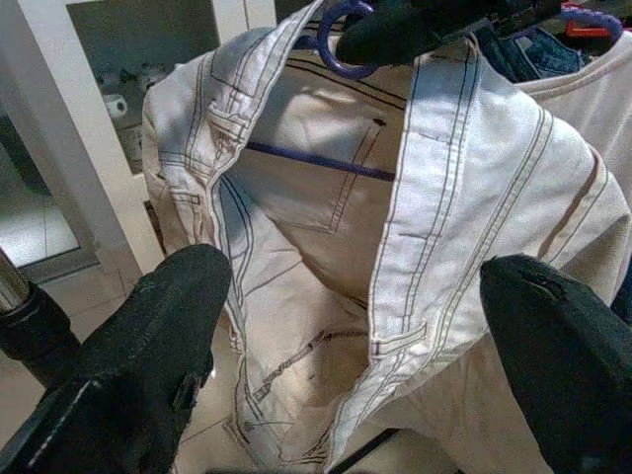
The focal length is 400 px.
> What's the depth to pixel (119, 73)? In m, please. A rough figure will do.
0.72 m
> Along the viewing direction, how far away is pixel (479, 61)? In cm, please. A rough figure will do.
21 cm
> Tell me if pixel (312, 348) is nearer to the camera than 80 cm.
yep
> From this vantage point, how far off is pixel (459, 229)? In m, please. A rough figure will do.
0.23 m
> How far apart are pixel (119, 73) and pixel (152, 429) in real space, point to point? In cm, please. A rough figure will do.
81 cm
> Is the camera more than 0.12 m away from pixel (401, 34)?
yep
